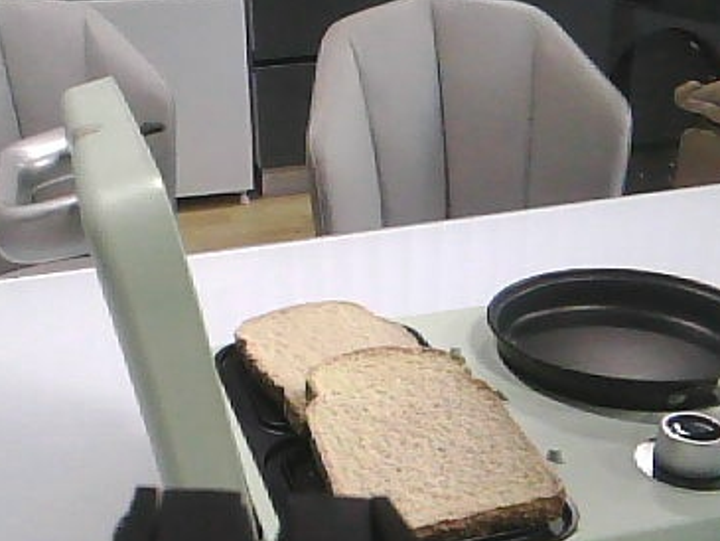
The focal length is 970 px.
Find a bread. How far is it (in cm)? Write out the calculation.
Location: (407, 431)
Edges: (319, 463), (516, 423)
Size in pixels = √((516 - 319)² + (463 - 423)²) = 201 px
Physical size ≈ 10.3 cm
Depth = focal length × physical size / size in pixels = 970 × 10.3 / 201 = 49.7 cm
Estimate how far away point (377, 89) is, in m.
1.413
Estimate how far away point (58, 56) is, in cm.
168.2
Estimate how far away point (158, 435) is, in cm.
36.6
